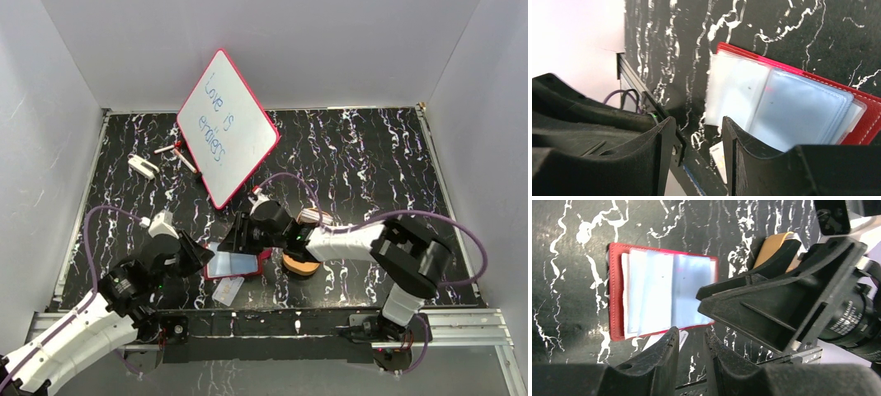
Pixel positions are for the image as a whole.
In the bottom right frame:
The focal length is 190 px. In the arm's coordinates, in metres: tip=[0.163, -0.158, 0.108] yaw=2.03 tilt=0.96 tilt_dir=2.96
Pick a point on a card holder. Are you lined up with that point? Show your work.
Card holder: at (618, 302)
Going straight down, the gripper lands at: (641, 314)
Gap right in the picture ≈ -0.022 m
Gap up in the picture ≈ 0.014 m
Picture right, in the arm's axes = (cos(yaw), sin(yaw)) = (cos(2.03), sin(2.03)) = (-0.443, 0.896)
Picture up, in the arm's axes = (-sin(yaw), cos(yaw)) = (-0.896, -0.443)
Move = gap right × picture right + gap up × picture up = -0.022 × (-0.443, 0.896) + 0.014 × (-0.896, -0.443) = (-0.003, -0.026) m
Target = tip + move = (0.163, -0.158) + (-0.003, -0.026) = (0.160, -0.184) m
Distance to move = √((-0.003)² + (-0.026)²) = 0.026 m
Lined up (within 0.02 m)? 0.026 ≥ 0.02, so no
